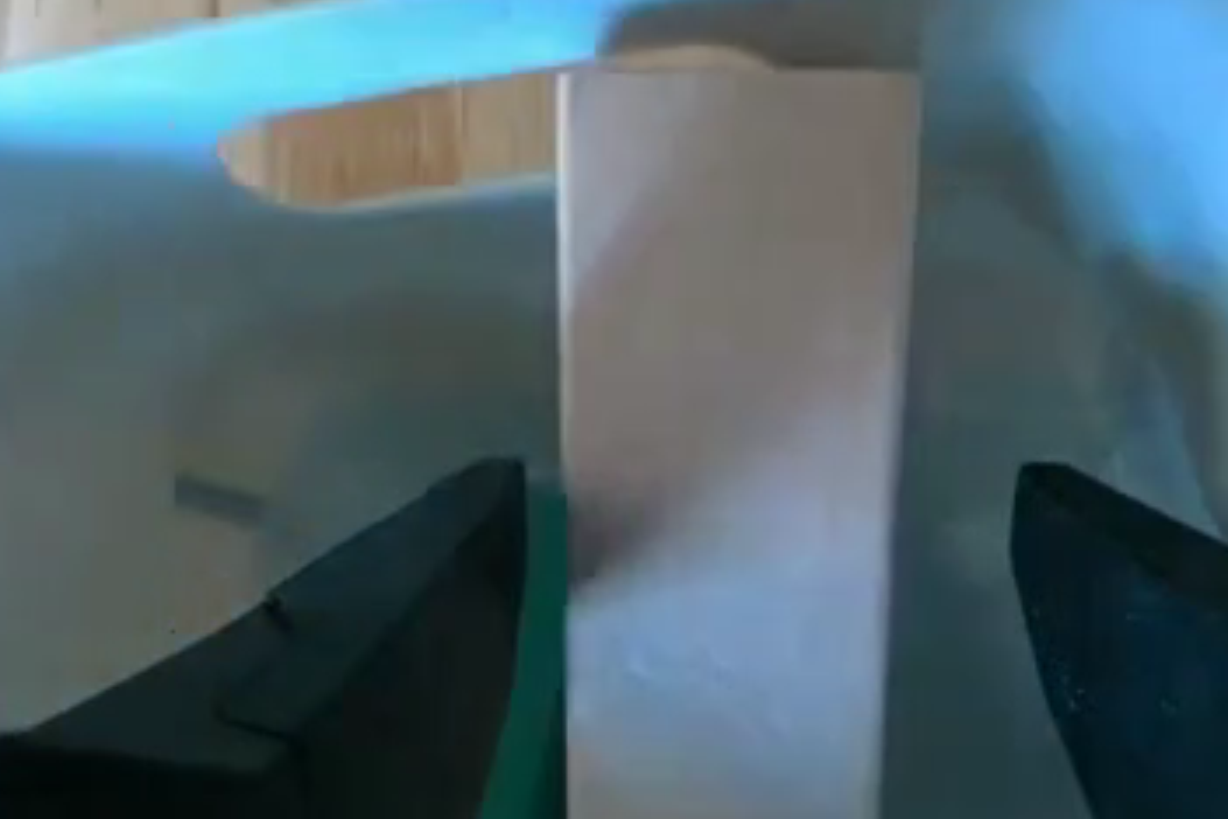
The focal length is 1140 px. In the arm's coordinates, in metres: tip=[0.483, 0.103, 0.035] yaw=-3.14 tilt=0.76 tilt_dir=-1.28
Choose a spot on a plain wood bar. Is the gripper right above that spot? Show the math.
Plain wood bar: pixel (736, 488)
Spot straight below the gripper: (791, 519)
Error right in the image ≈ -0.002 m
Error up in the image ≈ 0.001 m
Image right, in the arm's axes = (cos(yaw), sin(yaw)) = (cos(-3.14), sin(-3.14)) = (-1.000, -0.002)
Image up, in the arm's axes = (-sin(yaw), cos(yaw)) = (0.002, -1.000)
Move = error right * image right + error up * image up = -0.002 * (-1.000, -0.002) + 0.001 * (0.002, -1.000) = (0.002, -0.001) m
Goal = tip + move = (0.483, 0.103) + (0.002, -0.001) = (0.485, 0.102) m
Length of the move = sqrt(0.002^2 + (-0.001)^2) = 0.002 m
Lined up (within 0.02 m)? 0.002 < 0.02, so yes
